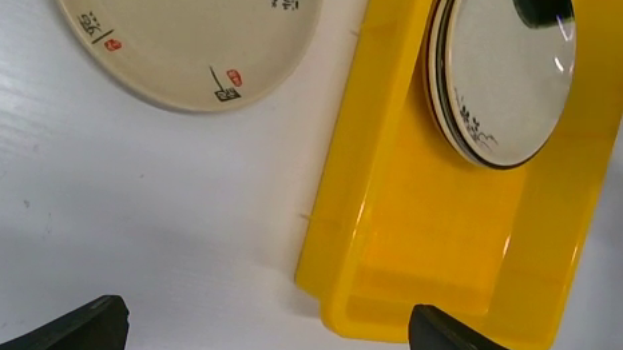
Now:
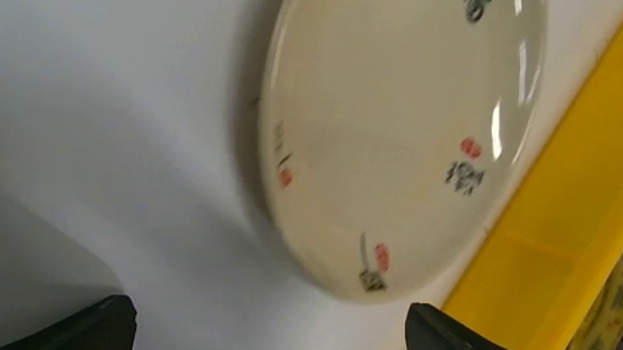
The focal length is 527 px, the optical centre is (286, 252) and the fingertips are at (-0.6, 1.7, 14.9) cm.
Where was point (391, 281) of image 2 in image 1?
[245, 91]
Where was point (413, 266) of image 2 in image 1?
[264, 75]
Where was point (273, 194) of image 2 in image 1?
[102, 62]
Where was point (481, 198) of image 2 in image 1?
[307, 7]
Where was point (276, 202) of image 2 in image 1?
[108, 66]
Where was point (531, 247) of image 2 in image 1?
[376, 28]
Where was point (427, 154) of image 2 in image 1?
out of view
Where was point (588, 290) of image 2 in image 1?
[406, 40]
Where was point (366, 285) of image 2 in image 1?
[223, 97]
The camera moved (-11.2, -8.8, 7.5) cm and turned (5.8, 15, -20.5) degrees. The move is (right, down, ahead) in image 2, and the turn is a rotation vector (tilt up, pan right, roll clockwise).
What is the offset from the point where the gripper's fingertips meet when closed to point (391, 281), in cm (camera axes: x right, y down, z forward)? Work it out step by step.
Match in image 1: (245, 91)
Lens distortion: small
Without the rotation = (245, 91) rotated by (-5.8, -15, 20.5) degrees = (158, 113)
Parallax in x = 158 - 391 = -233 px
Pixels from centre = 158 - 286 = -128 px
Depth = (focal length · move right - pixels from centre · move ahead) / parallax = (527 · (-11.2) - (-128) · 7.5) / (-233) = (-5902.4 - (-960)) / (-233) = -4942.4 / (-233) = 21.2 cm
Right of the camera = (x - centre x) · depth / focal length = (391 - 286) · 21.2 / 527 = 4.2 cm
Down from the camera = (y - centre y) · depth / focal length = (281 - 252) · 21.2 / 527 = 1.2 cm
From the fingertips = (right, down, depth) - fingertips = (4.2, 1.2, 21.2) - (-0.6, 1.7, 14.9) = (4.8, -0.5, 6.3) cm
Between the fingers? no
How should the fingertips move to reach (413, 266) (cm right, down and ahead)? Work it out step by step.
Match in image 1: (264, 75)
Lens distortion: small
Without the rotation = (264, 75) rotated by (-5.8, -15, 20.5) degrees = (182, 106)
Parallax in x = 182 - 413 = -231 px
Pixels from centre = 182 - 286 = -104 px
Depth = (focal length · move right - pixels from centre · move ahead) / parallax = (527 · (-11.2) - (-104) · 7.5) / (-231) = (-5902.4 - (-780)) / (-231) = -5122.4 / (-231) = 22.2 cm
Right of the camera = (x - centre x) · depth / focal length = (413 - 286) · 22.2 / 527 = 5.3 cm
Down from the camera = (y - centre y) · depth / focal length = (266 - 252) · 22.2 / 527 = 0.6 cm
From the fingertips = (right, down, depth) - fingertips = (5.3, 0.6, 22.2) - (-0.6, 1.7, 14.9) = (5.9, -1.1, 7.3) cm
Between the fingers? no
